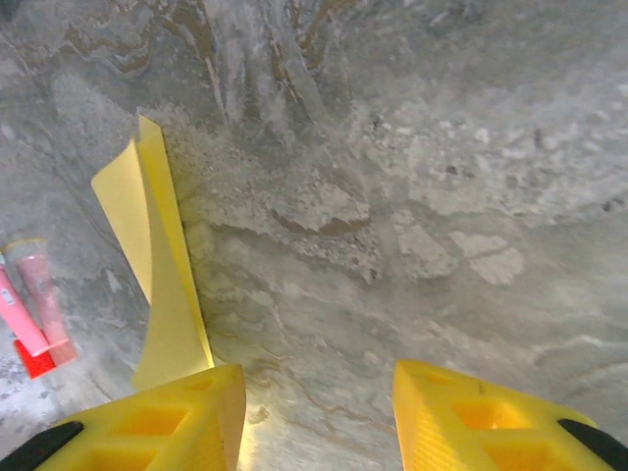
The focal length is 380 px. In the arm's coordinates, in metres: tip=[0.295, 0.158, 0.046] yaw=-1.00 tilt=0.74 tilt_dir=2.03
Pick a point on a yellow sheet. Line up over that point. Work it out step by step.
Yellow sheet: at (133, 188)
Where the gripper would land: (389, 324)
Gap right in the image: about -0.148 m
Gap up in the image: about 0.020 m
Image right, in the arm's axes = (cos(yaw), sin(yaw)) = (cos(-1.00), sin(-1.00)) = (0.540, -0.841)
Image up, in the arm's axes = (-sin(yaw), cos(yaw)) = (0.841, 0.540)
Move = gap right * image right + gap up * image up = -0.148 * (0.540, -0.841) + 0.020 * (0.841, 0.540) = (-0.063, 0.135) m
Goal = tip + move = (0.295, 0.158) + (-0.063, 0.135) = (0.232, 0.293) m
Distance to move = sqrt((-0.063)^2 + 0.135^2) = 0.149 m
Lined up before the move (within 0.02 m)? 0.149 >= 0.02, so no
